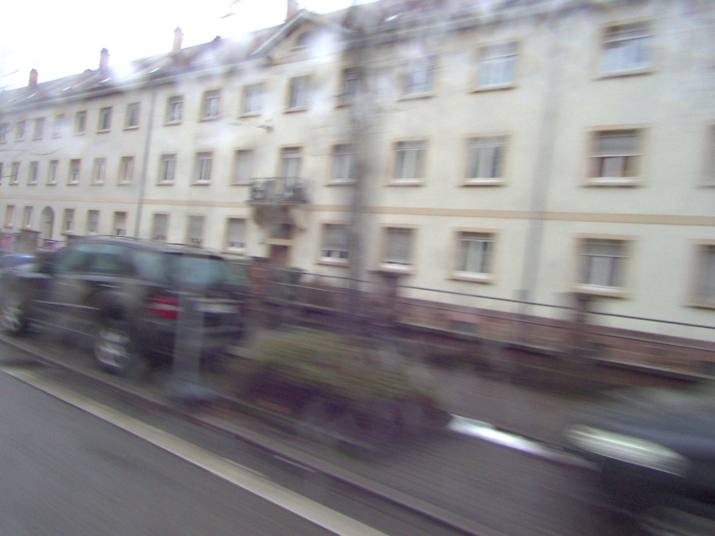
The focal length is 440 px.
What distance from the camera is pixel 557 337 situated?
12.9 metres

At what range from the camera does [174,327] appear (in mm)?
5517

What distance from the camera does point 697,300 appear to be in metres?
11.6

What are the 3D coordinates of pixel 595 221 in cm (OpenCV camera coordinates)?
(677, -127, 1277)

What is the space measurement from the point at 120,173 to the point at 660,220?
993 inches

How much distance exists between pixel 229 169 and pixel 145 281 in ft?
51.6

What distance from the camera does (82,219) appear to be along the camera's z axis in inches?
1034

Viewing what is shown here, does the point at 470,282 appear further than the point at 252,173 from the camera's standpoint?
No

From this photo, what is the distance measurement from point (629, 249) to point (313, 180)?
11154 millimetres

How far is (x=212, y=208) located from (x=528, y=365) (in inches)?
661

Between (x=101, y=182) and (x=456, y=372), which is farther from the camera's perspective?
(x=101, y=182)

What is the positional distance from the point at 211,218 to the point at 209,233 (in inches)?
26.1

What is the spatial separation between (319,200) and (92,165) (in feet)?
55.7

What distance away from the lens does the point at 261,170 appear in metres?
19.3

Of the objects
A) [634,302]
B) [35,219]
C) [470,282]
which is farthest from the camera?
[35,219]

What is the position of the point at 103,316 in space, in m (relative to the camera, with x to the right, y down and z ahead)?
(-3.45, 0.63, 5.89)

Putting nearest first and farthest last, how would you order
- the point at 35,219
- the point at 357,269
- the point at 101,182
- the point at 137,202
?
the point at 357,269
the point at 137,202
the point at 101,182
the point at 35,219

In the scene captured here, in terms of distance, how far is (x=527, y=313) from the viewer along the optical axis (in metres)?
13.3

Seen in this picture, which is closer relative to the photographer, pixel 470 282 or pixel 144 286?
pixel 144 286

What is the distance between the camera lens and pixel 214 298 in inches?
233

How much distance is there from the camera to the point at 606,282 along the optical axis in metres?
12.7

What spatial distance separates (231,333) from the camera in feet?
20.3

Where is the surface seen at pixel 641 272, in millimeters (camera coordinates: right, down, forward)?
(7686, 119, 12137)
